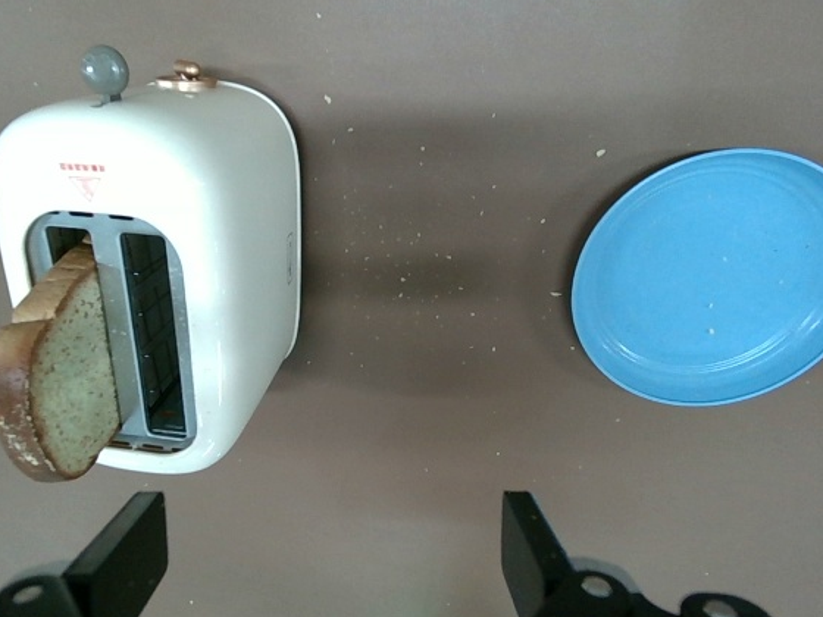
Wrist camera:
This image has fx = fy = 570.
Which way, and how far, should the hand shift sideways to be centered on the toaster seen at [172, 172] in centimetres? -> left: 9
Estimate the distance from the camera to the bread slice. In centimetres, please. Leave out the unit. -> 27
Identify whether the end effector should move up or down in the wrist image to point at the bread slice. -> up
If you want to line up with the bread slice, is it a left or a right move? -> left
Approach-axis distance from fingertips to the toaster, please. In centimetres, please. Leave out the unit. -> 12
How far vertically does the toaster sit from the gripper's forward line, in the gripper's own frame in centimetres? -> up: 11
